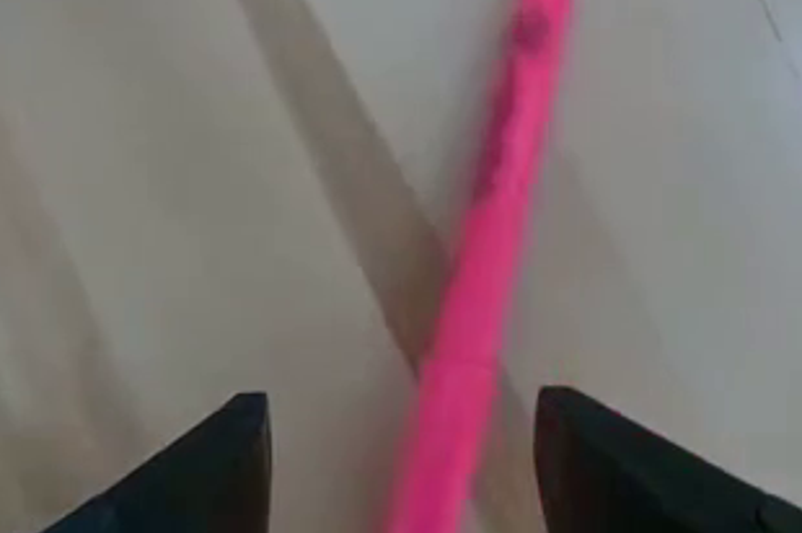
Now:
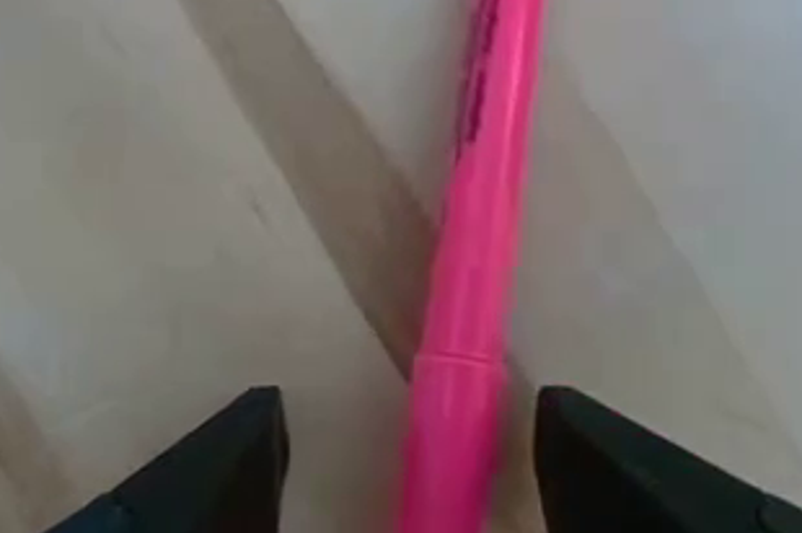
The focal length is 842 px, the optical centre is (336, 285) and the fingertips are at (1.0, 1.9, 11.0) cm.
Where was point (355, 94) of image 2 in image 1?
[396, 150]
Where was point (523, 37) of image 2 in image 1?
[530, 117]
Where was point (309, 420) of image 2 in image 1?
[337, 420]
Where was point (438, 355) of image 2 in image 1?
[448, 362]
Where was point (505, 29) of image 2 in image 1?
[521, 109]
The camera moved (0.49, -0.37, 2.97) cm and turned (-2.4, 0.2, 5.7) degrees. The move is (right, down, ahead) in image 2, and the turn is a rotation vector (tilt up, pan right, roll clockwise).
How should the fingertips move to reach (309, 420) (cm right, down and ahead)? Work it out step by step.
In image 1: (337, 420)
Lens distortion: small
Without the rotation = (337, 420) rotated by (2.4, -0.2, -5.7) degrees = (346, 383)
Parallax in x = 346 - 309 = 37 px
Pixels from centre = 346 - 336 = 10 px
Depth = (focal length · move right - pixels from centre · move ahead) / parallax = (842 · 0.49 - 10 · 2.97) / 37 = (412.58 - 29.7) / 37 = 382.88 / 37 = 10.3 cm
Right of the camera = (x - centre x) · depth / focal length = (309 - 336) · 10.3 / 842 = -0.3 cm
Down from the camera = (y - centre y) · depth / focal length = (420 - 285) · 10.3 / 842 = 1.7 cm
From the fingertips = (right, down, depth) - fingertips = (-0.3, 1.7, 10.3) - (1.0, 1.9, 11.0) = (-1.3, -0.2, -0.7) cm
Between the fingers? yes
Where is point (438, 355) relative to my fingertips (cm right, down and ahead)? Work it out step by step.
In image 1: (448, 362)
Lens distortion: small
Without the rotation = (448, 362) rotated by (2.4, -0.2, -5.7) degrees = (450, 315)
Parallax in y = 315 - 355 = -40 px
Pixels from centre = 315 - 285 = 30 px
Depth = (focal length · move down - pixels from centre · move ahead) / parallax = (842 · (-0.37) - 30 · 2.97) / (-40) = (-311.54 - 89.1) / (-40) = -400.64 / (-40) = 10.0 cm
Right of the camera = (x - centre x) · depth / focal length = (438 - 336) · 10.0 / 842 = 1.2 cm
Down from the camera = (y - centre y) · depth / focal length = (355 - 285) · 10.0 / 842 = 0.8 cm
From the fingertips = (right, down, depth) - fingertips = (1.2, 0.8, 10.0) - (1.0, 1.9, 11.0) = (0.2, -1.1, -1.0) cm
Between the fingers? maybe
